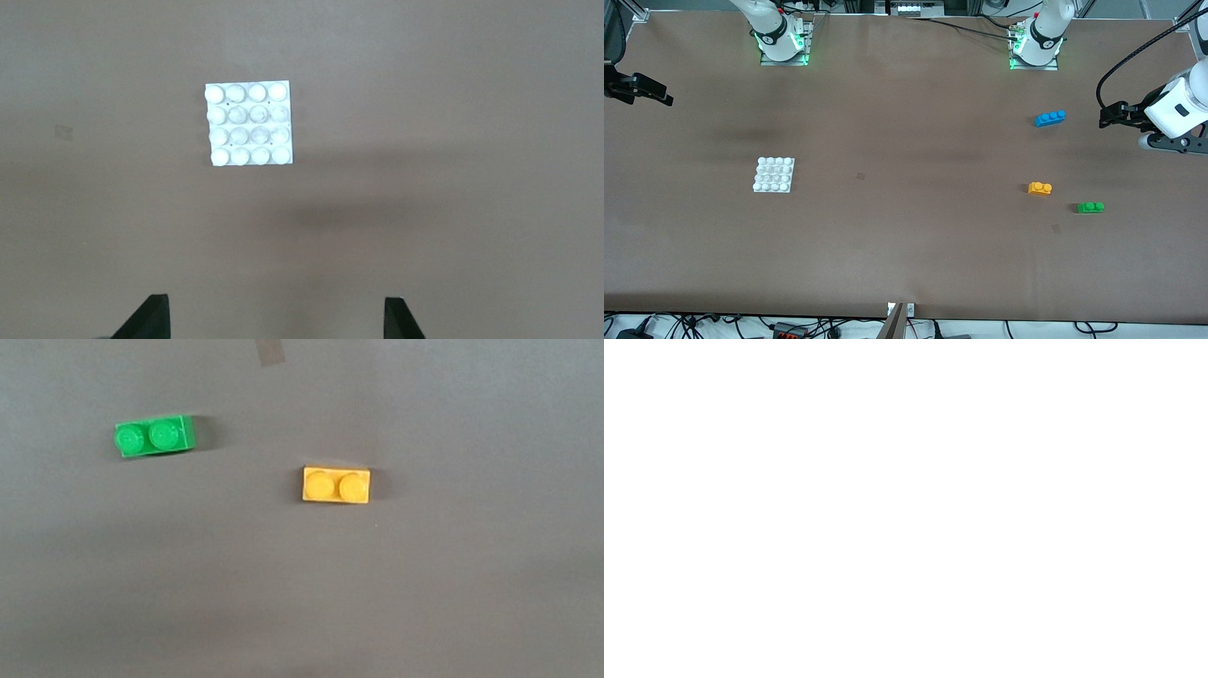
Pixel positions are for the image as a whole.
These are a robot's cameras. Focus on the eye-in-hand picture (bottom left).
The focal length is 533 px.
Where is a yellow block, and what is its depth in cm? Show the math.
Location: (337, 486)
Endpoints: (303, 484), (369, 487)
Apparent size = sqrt((369 - 303)^2 + (487 - 484)^2) = 66 px
Actual size: about 6.1 cm
Distance = focal length * actual size / apparent size = 533 * 6.1 / 66 = 49.3 cm
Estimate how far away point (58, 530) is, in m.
0.553
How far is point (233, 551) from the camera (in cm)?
56.0
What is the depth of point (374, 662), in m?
0.597
